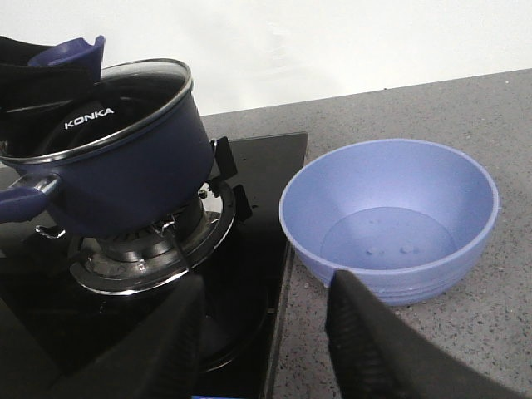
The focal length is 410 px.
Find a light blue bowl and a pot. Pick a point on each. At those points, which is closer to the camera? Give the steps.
Light blue bowl: at (397, 212), depth ≈ 36.0 cm
Pot: at (122, 155), depth ≈ 29.8 cm
Comparison: 29.8 < 36.0
Answer: pot
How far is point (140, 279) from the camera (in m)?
0.37
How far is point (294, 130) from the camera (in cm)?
54.7
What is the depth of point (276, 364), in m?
0.28
